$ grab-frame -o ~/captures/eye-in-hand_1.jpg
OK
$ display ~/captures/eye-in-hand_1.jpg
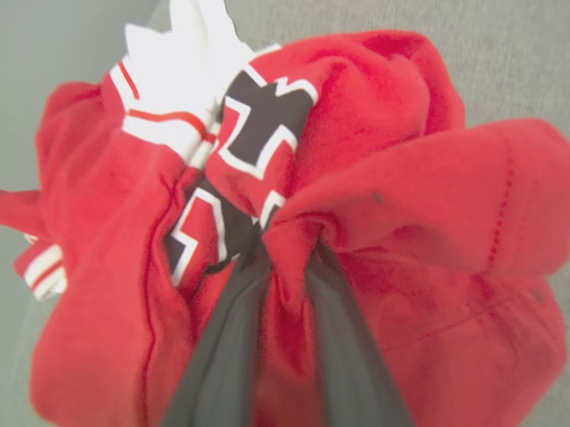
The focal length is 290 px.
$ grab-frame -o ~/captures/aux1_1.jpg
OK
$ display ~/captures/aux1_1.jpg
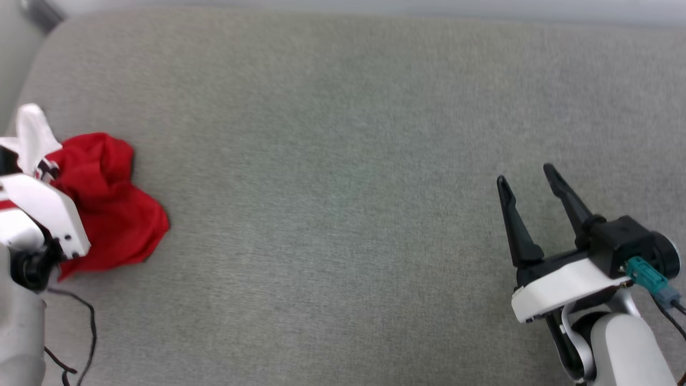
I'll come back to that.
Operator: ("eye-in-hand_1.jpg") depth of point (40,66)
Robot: Around 28.8 cm
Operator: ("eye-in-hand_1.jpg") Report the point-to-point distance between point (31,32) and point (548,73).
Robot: Around 43.3 cm
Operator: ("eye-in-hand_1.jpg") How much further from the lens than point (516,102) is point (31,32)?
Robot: Around 13.2 cm
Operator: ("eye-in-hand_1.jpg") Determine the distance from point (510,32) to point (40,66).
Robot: Around 40.4 cm
